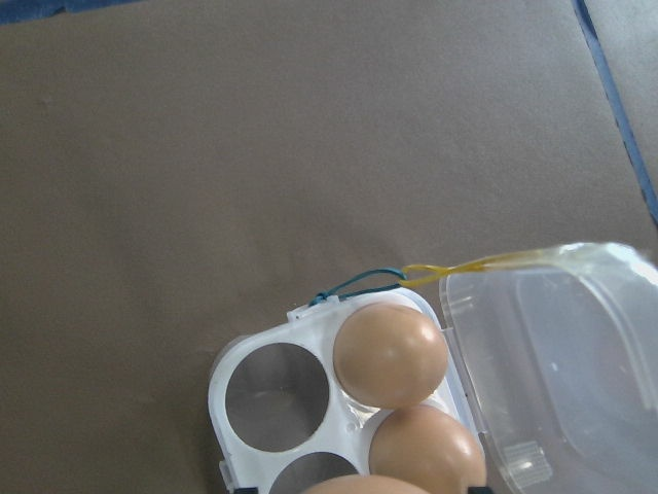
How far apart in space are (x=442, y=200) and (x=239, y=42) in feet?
0.434

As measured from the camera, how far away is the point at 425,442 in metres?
0.193

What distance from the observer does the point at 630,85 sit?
31.8 cm

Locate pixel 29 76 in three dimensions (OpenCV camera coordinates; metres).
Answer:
(-0.128, -0.074, 0.203)

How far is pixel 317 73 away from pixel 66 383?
0.184m

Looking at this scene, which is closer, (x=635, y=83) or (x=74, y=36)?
(x=74, y=36)

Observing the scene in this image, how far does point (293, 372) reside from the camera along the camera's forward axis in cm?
22.2

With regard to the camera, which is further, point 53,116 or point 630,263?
point 53,116

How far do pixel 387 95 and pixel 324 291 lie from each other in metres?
0.112

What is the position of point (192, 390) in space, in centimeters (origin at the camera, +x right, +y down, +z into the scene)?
(-6.0, 6.2, 21.0)

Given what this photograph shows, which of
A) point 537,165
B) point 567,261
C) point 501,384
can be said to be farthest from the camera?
point 537,165

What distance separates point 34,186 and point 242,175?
0.087m

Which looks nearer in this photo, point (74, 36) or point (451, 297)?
point (74, 36)

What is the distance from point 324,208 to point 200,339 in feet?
0.280

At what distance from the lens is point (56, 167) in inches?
7.98

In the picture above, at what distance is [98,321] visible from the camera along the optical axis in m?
0.201

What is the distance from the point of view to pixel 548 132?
290 mm

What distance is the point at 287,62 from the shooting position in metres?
0.242

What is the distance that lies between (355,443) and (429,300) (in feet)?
0.278

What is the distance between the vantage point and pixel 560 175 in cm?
29.0

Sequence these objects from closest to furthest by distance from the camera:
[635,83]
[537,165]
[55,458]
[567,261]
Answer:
[567,261] < [55,458] < [537,165] < [635,83]

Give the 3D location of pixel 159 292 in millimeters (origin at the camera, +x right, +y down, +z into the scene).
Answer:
(-74, 19, 210)

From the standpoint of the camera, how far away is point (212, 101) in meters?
0.227
